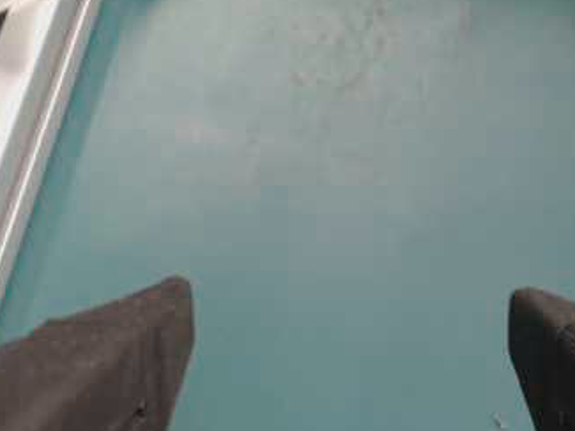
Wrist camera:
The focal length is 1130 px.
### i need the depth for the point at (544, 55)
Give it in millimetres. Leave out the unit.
306

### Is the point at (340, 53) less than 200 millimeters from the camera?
no

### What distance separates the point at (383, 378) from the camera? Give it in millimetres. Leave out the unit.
256

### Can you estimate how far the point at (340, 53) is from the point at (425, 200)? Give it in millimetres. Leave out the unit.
50

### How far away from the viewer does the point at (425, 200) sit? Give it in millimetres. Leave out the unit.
281

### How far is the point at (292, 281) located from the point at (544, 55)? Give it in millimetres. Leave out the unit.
98

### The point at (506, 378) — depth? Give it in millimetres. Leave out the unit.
257

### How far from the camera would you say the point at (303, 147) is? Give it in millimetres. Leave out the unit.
289

